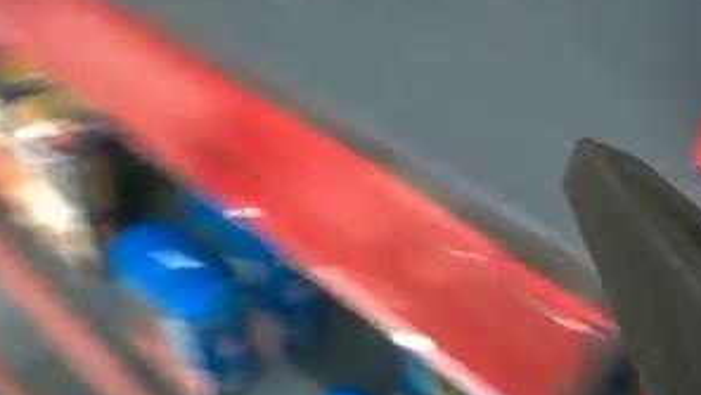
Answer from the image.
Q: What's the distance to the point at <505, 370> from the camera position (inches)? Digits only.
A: 8.5
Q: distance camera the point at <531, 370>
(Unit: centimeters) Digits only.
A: 21.2
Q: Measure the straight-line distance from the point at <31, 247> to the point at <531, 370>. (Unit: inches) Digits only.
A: 23.3
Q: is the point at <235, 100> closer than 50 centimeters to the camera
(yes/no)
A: Yes.
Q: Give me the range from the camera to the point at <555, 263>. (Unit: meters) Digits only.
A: 0.205
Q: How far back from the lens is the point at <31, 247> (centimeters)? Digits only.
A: 69.3
